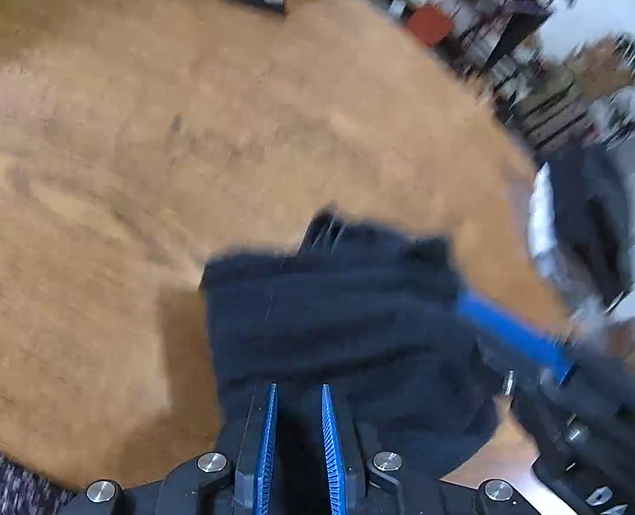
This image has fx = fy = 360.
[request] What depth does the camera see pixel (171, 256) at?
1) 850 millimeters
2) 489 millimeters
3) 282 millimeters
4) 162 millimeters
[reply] 4) 162 millimeters
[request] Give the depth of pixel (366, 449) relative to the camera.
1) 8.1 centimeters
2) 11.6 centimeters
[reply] 1) 8.1 centimeters
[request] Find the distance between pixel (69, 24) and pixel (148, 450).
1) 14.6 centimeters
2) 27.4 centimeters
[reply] 2) 27.4 centimeters
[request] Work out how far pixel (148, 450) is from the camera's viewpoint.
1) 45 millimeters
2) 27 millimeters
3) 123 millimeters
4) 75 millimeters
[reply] 3) 123 millimeters
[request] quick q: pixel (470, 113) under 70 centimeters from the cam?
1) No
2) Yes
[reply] 2) Yes
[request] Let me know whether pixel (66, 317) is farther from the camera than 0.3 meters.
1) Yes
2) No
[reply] 2) No
